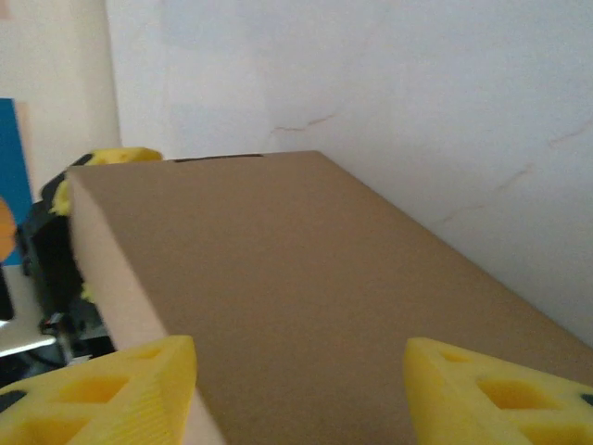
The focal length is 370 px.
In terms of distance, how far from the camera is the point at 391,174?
0.725ft

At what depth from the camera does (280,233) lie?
0.167 meters

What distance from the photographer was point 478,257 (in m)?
0.189

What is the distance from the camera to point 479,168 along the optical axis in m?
0.182

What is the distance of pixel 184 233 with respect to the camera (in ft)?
0.488

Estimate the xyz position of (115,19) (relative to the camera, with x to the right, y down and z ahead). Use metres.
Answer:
(-0.261, -0.296, 0.524)

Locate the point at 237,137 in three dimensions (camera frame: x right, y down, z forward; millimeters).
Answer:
(-53, -79, 340)

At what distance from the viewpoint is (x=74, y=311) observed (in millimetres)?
188

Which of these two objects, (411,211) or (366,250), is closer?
(366,250)

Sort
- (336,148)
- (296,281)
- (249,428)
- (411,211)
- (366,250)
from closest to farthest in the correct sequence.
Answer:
(249,428)
(296,281)
(366,250)
(411,211)
(336,148)

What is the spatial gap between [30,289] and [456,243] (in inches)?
9.63

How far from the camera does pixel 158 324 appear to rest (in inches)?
4.40

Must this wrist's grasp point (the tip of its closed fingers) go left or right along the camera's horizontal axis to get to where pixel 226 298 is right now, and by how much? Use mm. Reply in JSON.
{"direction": "left", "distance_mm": 25}

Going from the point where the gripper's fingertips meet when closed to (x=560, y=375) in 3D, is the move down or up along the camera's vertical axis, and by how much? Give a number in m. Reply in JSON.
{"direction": "down", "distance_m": 0.025}

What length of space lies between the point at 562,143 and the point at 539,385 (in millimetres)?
128

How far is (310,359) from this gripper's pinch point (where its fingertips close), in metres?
0.024

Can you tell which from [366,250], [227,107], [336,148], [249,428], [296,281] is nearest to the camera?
[249,428]

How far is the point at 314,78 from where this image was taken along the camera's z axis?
0.835 ft

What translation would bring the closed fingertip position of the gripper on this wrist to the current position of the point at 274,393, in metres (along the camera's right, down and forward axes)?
(-0.007, 0.015, 0.009)

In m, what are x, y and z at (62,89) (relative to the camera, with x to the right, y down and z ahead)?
(-0.386, -0.221, 0.600)

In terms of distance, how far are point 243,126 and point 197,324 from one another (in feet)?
0.804

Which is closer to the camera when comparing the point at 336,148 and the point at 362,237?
the point at 362,237

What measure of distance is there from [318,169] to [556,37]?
133mm

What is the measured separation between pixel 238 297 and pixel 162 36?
1.315ft

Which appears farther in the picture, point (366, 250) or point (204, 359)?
point (366, 250)

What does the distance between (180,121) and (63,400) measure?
0.399m

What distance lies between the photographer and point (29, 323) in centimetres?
21.1
